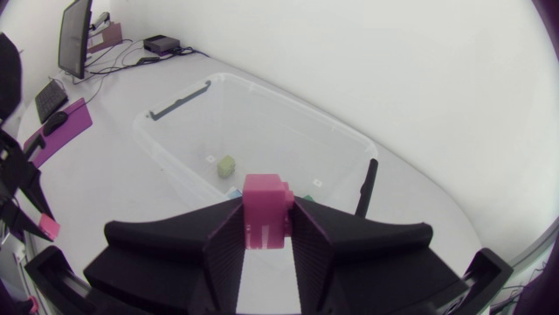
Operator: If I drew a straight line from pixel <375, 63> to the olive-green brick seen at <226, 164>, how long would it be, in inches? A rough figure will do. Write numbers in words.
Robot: Eighteen inches.
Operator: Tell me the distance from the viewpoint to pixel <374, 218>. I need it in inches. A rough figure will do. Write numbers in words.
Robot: Fourteen inches.
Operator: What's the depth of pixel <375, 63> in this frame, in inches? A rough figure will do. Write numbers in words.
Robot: Eighteen inches.
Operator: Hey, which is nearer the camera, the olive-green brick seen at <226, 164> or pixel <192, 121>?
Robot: Pixel <192, 121>.
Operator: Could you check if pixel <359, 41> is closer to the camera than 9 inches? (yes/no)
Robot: No.
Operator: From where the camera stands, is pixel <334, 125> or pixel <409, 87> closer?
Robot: Pixel <334, 125>.
